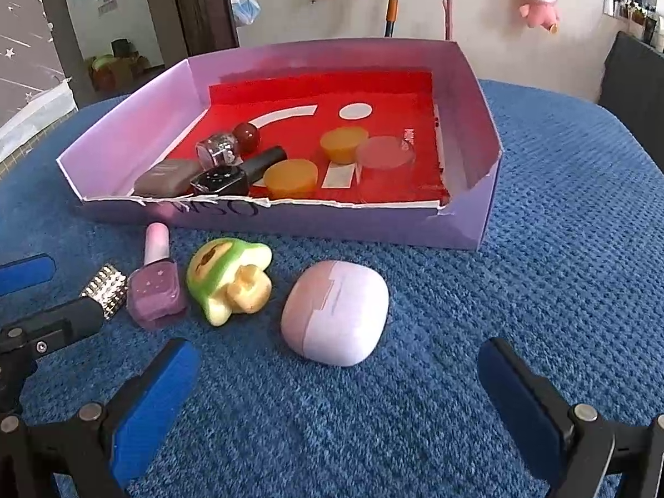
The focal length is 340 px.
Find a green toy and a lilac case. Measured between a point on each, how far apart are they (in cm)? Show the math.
Green toy: pixel (225, 279), depth ≈ 15.4 cm
Lilac case: pixel (336, 321), depth ≈ 14.2 cm
Difference in the image plane ≈ 5.5 cm
Depth difference = 15.4 - 14.2 = 1.2 cm
Distance = √(difference in the image plane² + depth difference²) = √(5.5² + 1.2²) = 5.6 cm
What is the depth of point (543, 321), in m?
0.15
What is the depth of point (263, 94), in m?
0.35
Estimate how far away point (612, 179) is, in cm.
22.6
